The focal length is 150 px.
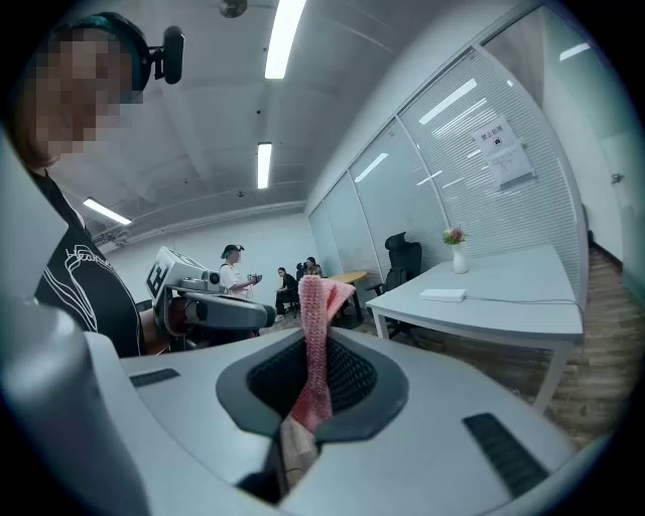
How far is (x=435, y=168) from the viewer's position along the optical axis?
1175 millimetres

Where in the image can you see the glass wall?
(422, 175)

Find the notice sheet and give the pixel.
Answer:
[501,153]

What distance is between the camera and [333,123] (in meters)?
2.33

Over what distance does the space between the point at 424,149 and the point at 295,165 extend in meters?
3.17

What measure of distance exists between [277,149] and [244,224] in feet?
6.96

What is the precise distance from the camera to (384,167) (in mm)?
1760

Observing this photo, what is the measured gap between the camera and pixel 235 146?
8.217 feet

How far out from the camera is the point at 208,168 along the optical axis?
2.75m

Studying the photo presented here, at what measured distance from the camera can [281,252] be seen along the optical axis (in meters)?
4.10

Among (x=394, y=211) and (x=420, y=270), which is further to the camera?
(x=394, y=211)

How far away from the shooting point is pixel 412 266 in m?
1.51

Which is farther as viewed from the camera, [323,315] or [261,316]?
[261,316]

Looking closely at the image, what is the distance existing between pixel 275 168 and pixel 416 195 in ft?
11.00

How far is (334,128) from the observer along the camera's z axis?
2365 mm

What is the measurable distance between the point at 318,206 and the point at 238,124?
2470 mm

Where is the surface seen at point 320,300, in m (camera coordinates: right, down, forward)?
(0.001, 0.029, 0.087)

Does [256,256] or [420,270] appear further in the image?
[256,256]

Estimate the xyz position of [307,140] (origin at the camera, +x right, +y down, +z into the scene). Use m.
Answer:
(-0.234, -2.460, 2.897)
